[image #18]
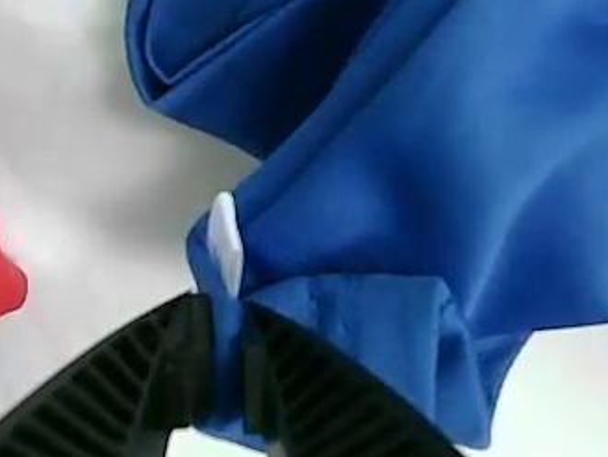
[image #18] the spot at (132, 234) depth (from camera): 165 millimeters
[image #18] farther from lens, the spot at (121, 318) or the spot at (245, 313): The spot at (121, 318)
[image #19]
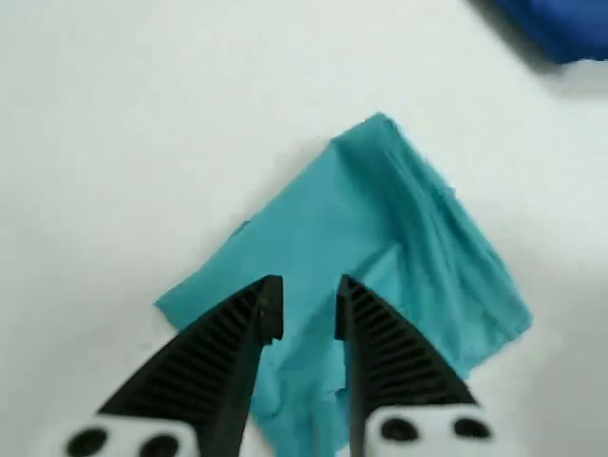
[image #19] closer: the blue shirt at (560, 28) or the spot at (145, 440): The spot at (145, 440)
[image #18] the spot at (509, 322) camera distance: 165 millimeters
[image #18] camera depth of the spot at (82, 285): 171 millimeters
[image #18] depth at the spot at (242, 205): 137 millimeters
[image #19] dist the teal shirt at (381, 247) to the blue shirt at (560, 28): 146 millimeters
